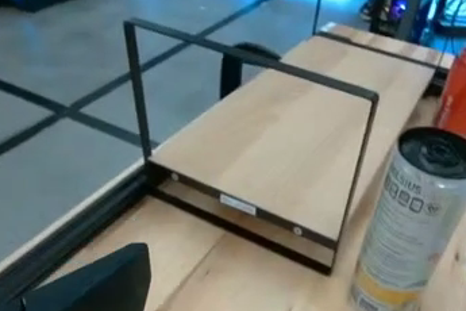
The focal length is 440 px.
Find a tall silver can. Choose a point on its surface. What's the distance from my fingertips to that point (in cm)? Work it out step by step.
Where the fingertips would meet: at (310, 263), depth ≈ 11.0 cm
Tall silver can: at (415, 222), depth ≈ 27.9 cm
Forward = object depth − fingertip depth = 27.9 − 11.0 = 16.9 cm
Right of the fingertips ≈ 8.3 cm
Down from the fingertips ≈ 0.3 cm
Straight-line distance = √(forward² + right² + down²) = √(16.9² + 8.3² + 0.3²) = 18.8 cm
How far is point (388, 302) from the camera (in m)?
0.333
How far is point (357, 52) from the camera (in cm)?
67.6
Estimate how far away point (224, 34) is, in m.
2.866
